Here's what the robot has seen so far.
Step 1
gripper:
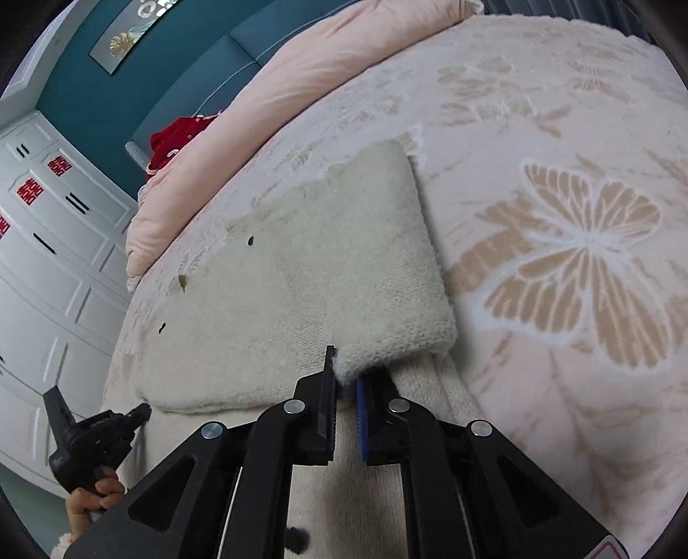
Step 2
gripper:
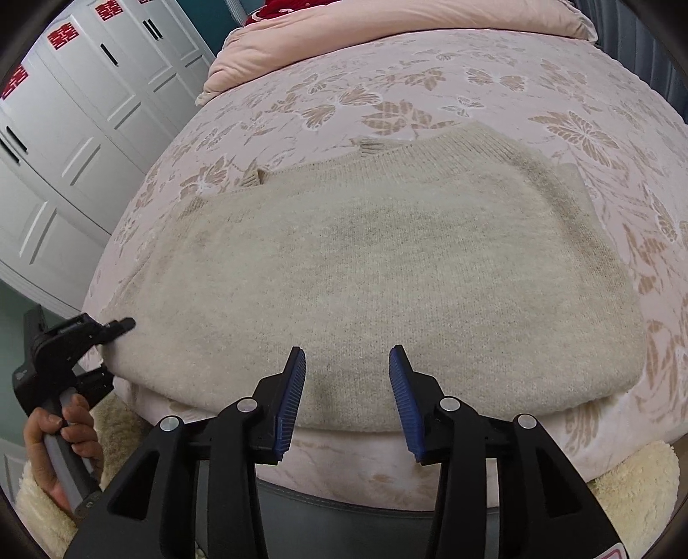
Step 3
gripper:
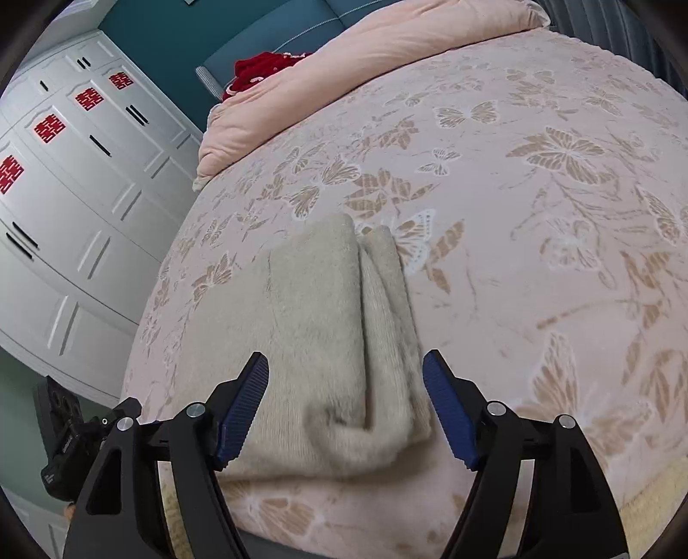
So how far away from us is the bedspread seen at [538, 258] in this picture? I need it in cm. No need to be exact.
19 cm
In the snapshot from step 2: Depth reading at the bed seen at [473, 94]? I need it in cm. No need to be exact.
29 cm
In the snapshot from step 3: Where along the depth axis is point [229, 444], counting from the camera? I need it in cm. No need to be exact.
7 cm
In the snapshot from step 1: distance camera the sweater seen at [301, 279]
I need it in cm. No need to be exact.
18 cm
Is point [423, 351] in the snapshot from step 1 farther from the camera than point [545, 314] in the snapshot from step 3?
Nope
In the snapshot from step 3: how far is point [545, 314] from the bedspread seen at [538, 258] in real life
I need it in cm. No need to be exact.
5 cm
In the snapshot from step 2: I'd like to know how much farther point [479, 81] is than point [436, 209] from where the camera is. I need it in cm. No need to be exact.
13 cm
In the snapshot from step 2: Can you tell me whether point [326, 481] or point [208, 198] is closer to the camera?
Point [326, 481]
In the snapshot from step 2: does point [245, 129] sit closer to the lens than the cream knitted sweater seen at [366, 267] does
Nope
